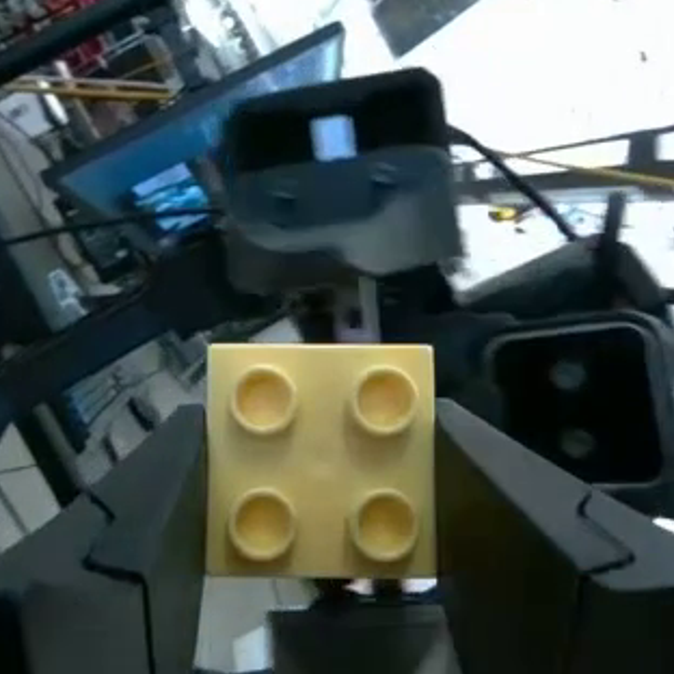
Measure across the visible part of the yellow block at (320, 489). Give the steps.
Actual size ≈ 3.1 cm
Edges: (320, 344), (320, 577)
Size in the image = 577 − 344 = 233 px
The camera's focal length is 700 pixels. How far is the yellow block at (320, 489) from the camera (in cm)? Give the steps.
Depth = focal length × actual size ÷ size in the image = 700 × 3.1 ÷ 233 = 9.3 cm
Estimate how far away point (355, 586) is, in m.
0.182
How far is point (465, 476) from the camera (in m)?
0.083
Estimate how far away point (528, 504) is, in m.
0.071
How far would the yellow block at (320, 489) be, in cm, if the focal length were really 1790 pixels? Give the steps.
Depth = focal length × actual size ÷ size in the image = 1790 × 3.1 ÷ 233 = 23.8 cm
